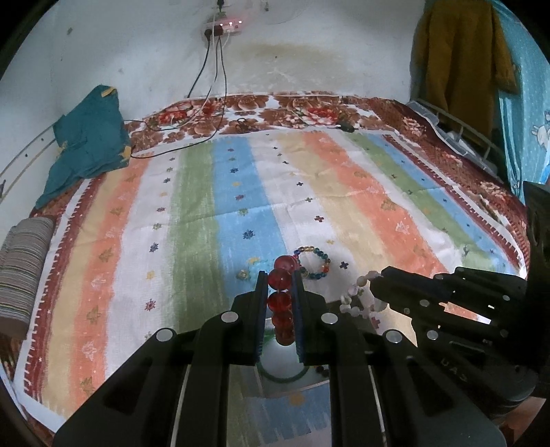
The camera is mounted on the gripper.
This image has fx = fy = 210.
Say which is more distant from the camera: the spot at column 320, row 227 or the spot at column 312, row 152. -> spot at column 312, row 152
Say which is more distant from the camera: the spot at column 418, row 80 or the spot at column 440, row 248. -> spot at column 418, row 80
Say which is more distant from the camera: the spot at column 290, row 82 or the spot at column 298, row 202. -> spot at column 290, row 82
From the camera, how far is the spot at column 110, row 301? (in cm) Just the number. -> 26.5
